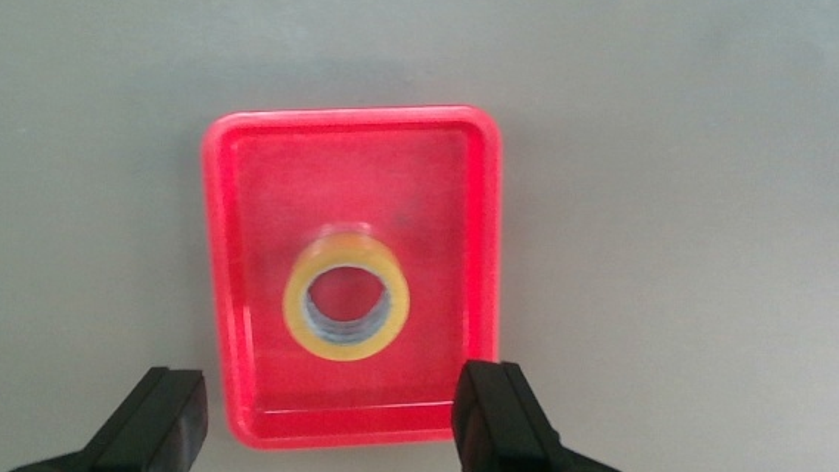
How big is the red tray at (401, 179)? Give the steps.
True size ≈ 33.0 cm
Edges: (349, 109), (360, 442)
Apparent size = √((360 − 349)² + (442 − 109)²) = 333 px
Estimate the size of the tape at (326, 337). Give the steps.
True size ≈ 11.7 cm
Edges: (346, 233), (346, 360)
Apparent size = 360 − 233 = 127 px
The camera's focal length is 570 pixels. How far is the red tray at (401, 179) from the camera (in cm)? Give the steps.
Depth = focal length × true size / apparent size = 570 × 33.0 / 333 = 56.5 cm
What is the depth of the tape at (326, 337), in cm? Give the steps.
Depth = focal length × true size / apparent size = 570 × 11.7 / 127 = 52.5 cm
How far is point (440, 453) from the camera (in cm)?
60.6
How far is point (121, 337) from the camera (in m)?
0.562
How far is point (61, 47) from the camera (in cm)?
50.2
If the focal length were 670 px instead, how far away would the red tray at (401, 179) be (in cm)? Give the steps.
Depth = focal length × true size / apparent size = 670 × 33.0 / 333 = 66.4 cm
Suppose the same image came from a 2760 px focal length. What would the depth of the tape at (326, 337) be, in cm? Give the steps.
Depth = focal length × true size / apparent size = 2760 × 11.7 / 127 = 254.3 cm
